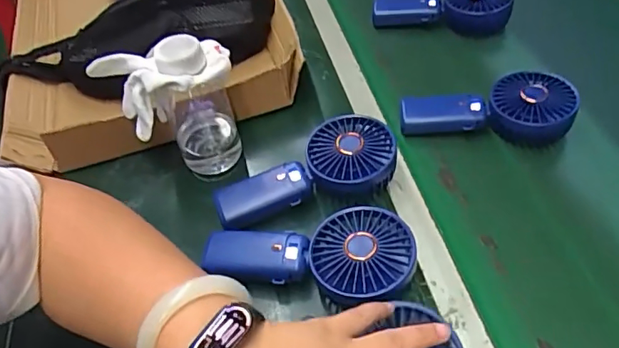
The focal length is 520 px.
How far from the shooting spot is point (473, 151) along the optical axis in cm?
56.5

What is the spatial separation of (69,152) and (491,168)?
45.1cm

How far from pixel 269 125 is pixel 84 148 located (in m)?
0.202

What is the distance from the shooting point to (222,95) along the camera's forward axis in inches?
21.27

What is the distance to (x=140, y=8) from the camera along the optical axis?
0.625 m

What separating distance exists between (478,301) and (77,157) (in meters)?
0.432

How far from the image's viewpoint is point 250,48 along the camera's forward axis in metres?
0.679

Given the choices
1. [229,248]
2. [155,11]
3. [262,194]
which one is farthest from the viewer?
[155,11]

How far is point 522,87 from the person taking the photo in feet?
1.857

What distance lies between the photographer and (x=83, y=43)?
653mm

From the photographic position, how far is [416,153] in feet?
1.886

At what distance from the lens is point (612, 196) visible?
0.521 meters

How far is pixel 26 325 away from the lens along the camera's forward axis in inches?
17.23

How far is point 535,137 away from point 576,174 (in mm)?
55

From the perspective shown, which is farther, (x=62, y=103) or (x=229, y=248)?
(x=62, y=103)

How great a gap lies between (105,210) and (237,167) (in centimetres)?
21.8

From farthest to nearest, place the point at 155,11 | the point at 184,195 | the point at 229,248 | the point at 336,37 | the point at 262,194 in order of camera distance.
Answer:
the point at 336,37, the point at 155,11, the point at 184,195, the point at 262,194, the point at 229,248

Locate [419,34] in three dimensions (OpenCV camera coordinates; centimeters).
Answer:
(15.1, -19.2, 71.7)

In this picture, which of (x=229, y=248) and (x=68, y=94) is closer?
(x=229, y=248)

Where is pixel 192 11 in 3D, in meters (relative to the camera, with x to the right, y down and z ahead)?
(-0.142, -0.198, 0.634)

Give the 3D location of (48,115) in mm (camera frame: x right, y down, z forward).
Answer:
(-318, -71, 636)

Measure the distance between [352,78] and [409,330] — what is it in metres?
0.395

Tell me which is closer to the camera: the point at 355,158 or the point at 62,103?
the point at 355,158
